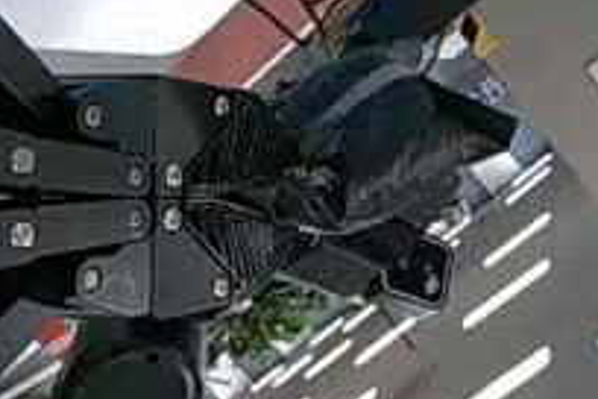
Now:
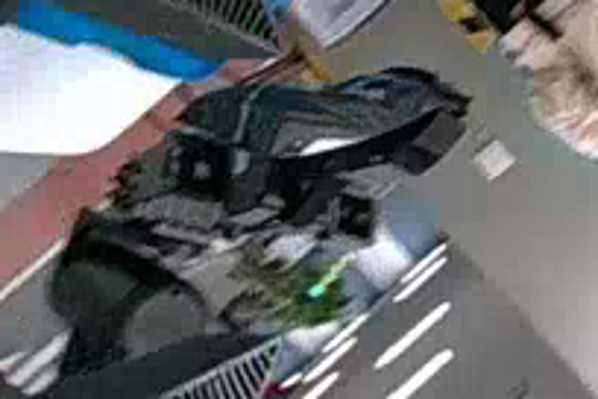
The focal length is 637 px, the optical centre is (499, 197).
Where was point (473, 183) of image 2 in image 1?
[585, 94]
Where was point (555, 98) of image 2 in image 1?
out of view
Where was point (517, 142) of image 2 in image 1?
out of view
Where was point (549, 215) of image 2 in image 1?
out of view
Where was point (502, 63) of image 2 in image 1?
out of view
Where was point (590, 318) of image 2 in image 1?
out of view
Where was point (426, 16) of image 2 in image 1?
out of view
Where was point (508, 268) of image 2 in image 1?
out of view
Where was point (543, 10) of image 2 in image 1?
out of view
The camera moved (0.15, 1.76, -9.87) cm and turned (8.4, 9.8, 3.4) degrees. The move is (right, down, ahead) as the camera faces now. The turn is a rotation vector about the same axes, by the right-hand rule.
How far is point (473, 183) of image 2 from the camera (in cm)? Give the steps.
In image 1: (585, 94)
Lens distortion: small
Corrected for the turn = (585, 94) rotated by (-8.4, -9.8, -3.4) degrees = (472, 187)
Shift in y = 187 - 183 = 4 px, too small to triangulate
Depth ≈ 260.0 cm
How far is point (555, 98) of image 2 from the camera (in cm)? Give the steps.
In image 1: out of view, so can't triangulate
Depth ≈ 171.2 cm
